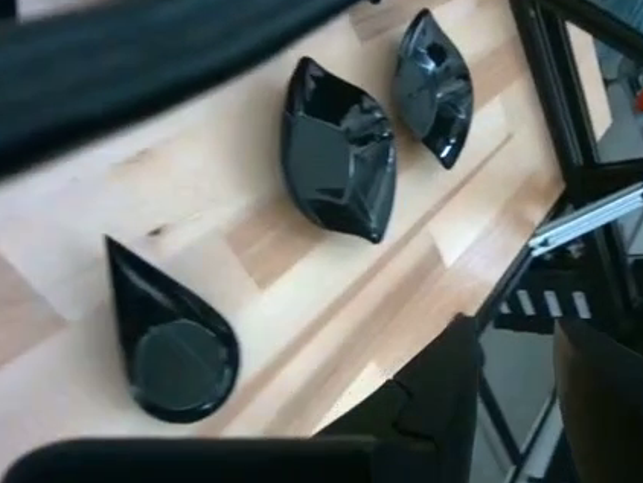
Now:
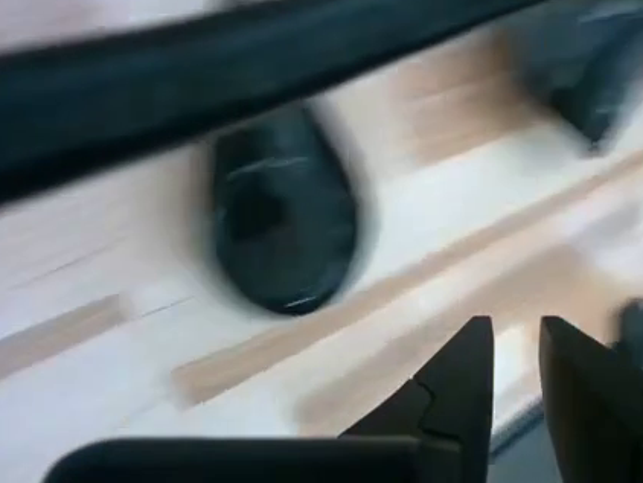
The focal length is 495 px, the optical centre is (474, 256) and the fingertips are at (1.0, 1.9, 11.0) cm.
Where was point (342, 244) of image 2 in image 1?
[223, 361]
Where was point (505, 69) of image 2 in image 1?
[289, 212]
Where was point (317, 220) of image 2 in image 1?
[202, 352]
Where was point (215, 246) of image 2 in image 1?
[135, 392]
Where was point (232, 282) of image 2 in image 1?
[155, 410]
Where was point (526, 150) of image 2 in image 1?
[330, 252]
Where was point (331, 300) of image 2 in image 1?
[226, 400]
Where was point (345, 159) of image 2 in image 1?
[208, 307]
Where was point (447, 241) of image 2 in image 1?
[297, 329]
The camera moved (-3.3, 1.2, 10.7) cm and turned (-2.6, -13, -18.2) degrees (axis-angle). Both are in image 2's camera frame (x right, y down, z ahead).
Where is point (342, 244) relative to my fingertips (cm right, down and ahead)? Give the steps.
Same point in image 1: (223, 361)
Lens distortion: small
Corrected for the turn = (223, 361) rotated by (2.6, 13, 18.2) degrees = (336, 271)
Disparity in y = 271 − 244 = 27 px
Pixels from centre = 271 − 256 = 15 px
Depth = (focal length × move down − pixels from centre × move ahead) ÷ disparity = (495 × 1.2 − 15 × 10.7) ÷ 27 = (594 − 160.5) ÷ 27 = 433.5 ÷ 27 = 16.1 cm
Right of the camera = (x − centre x) × depth ÷ focal length = (342 − 474) × 16.1 ÷ 495 = -4.3 cm
Down from the camera = (y − centre y) × depth ÷ focal length = (244 − 256) × 16.1 ÷ 495 = -0.4 cm
From the fingertips = (right, down, depth) − fingertips = (-4.3, -0.4, 16.1) − (1.0, 1.9, 11.0) = (-5.3, -2.3, 5.1) cm
Is that point where the fingertips would close? no
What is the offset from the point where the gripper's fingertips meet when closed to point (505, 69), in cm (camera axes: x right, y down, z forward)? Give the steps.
Same point in image 1: (289, 212)
Lens distortion: small
Corrected for the turn = (289, 212) rotated by (2.6, 13, 18.2) degrees = (431, 156)
Disparity in y = 156 − 69 = 87 px
Pixels from centre = 156 − 256 = -100 px
Depth = (focal length × move down − pixels from centre × move ahead) ÷ disparity = (495 × 1.2 − (-100) × 10.7) ÷ 87 = (594 − (-1070)) ÷ 87 = 1664 ÷ 87 = 19.1 cm
Right of the camera = (x − centre x) × depth ÷ focal length = (505 − 474) × 19.1 ÷ 495 = 1.2 cm
Down from the camera = (y − centre y) × depth ÷ focal length = (69 − 256) × 19.1 ÷ 495 = -7.2 cm
From the fingertips = (right, down, depth) − fingertips = (1.2, -7.2, 19.1) − (1.0, 1.9, 11.0) = (0.2, -9.1, 8.1) cm
Is that point where the fingertips would close? no
